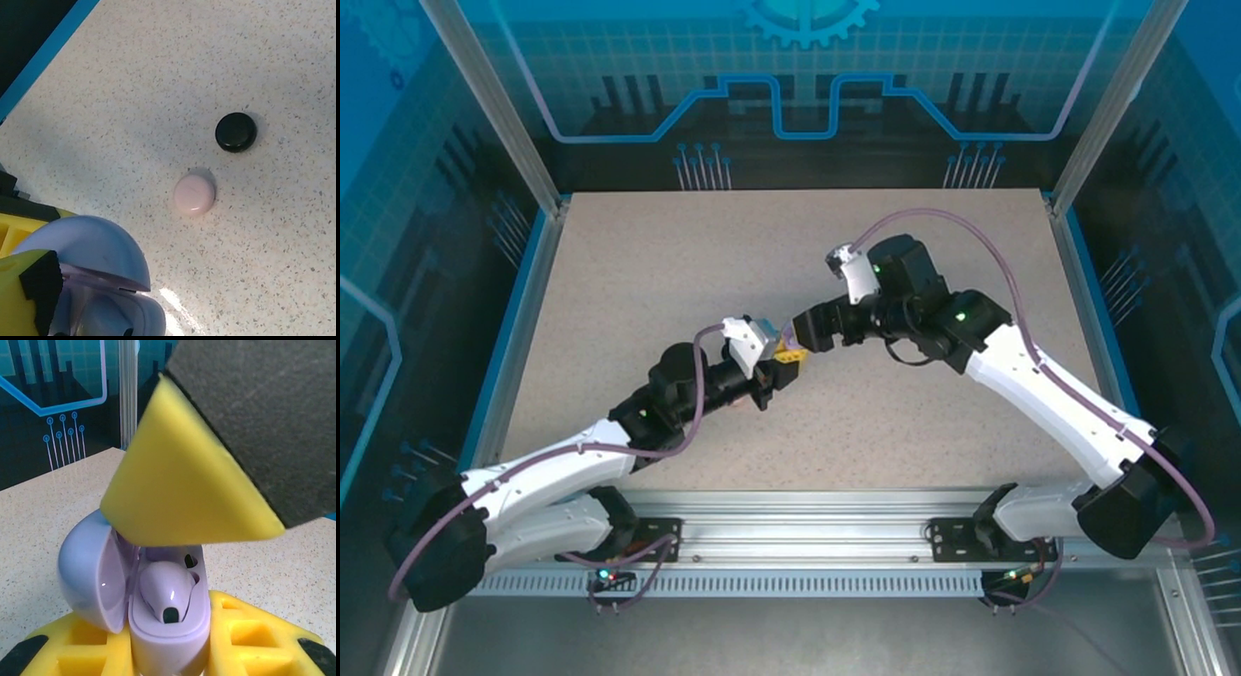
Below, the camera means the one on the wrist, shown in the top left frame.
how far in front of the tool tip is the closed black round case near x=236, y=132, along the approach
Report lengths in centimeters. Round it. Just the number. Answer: 28
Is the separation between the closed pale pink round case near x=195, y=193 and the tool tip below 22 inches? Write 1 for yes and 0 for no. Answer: 1
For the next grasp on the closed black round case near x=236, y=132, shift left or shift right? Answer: right
